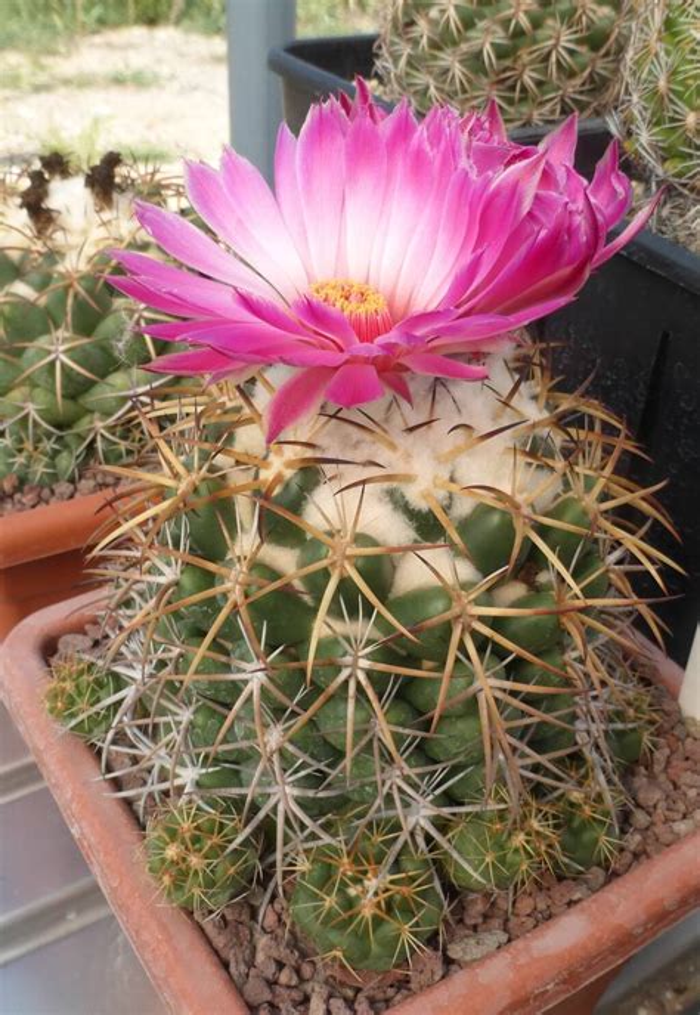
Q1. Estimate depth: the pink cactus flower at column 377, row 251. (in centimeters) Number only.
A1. 28.2

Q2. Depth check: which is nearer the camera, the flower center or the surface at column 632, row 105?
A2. flower center

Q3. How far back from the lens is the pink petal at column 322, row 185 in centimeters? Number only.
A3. 28.0

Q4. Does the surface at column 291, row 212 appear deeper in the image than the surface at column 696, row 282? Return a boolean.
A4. false

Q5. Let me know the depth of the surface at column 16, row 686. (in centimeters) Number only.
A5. 36.1

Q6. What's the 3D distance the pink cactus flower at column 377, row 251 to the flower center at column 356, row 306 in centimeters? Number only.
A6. 1.3

